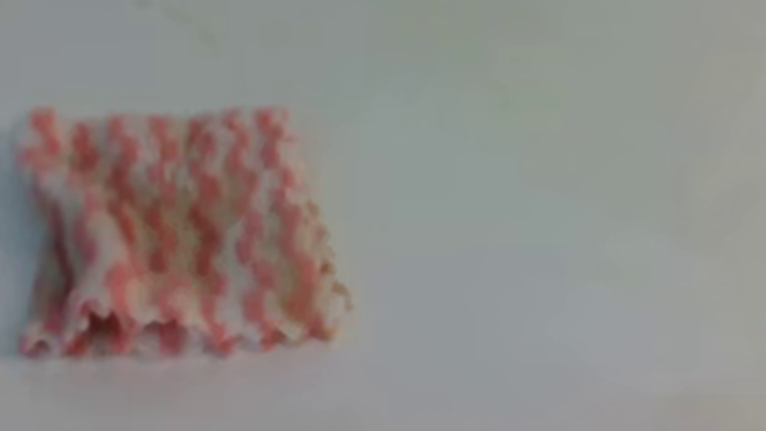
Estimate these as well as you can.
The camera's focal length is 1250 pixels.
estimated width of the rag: 9 cm
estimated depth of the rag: 40 cm
